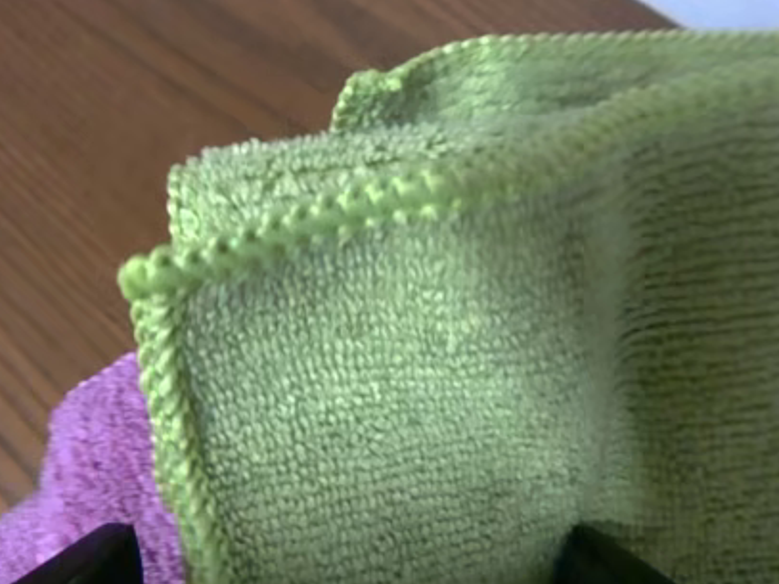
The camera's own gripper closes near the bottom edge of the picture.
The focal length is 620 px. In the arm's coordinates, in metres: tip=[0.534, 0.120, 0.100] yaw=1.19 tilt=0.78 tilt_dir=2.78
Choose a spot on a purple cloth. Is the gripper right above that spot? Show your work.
Purple cloth: pixel (98, 487)
Where the gripper would land: (337, 558)
Error right in the image: about -0.040 m
Error up in the image: about 0.011 m
Image right, in the arm's axes = (cos(yaw), sin(yaw)) = (cos(1.19), sin(1.19)) = (0.372, 0.928)
Image up, in the arm's axes = (-sin(yaw), cos(yaw)) = (-0.928, 0.372)
Move = error right * image right + error up * image up = -0.040 * (0.372, 0.928) + 0.011 * (-0.928, 0.372) = (-0.025, -0.033) m
Goal = tip + move = (0.534, 0.120) + (-0.025, -0.033) = (0.509, 0.087) m
Distance to move = sqrt((-0.025)^2 + (-0.033)^2) = 0.041 m
Lined up (within 0.02 m)? 0.041 >= 0.02, so no
